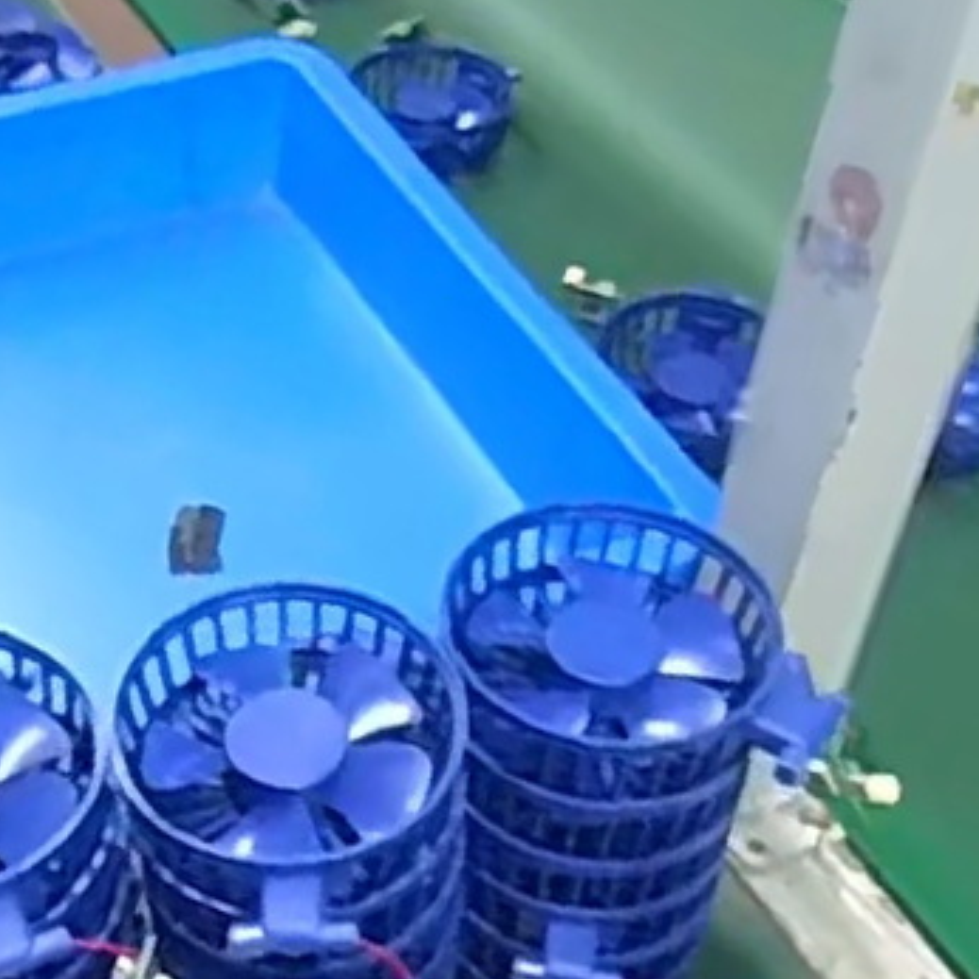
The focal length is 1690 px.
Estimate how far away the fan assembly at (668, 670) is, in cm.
46.3
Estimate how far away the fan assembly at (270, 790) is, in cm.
43.7
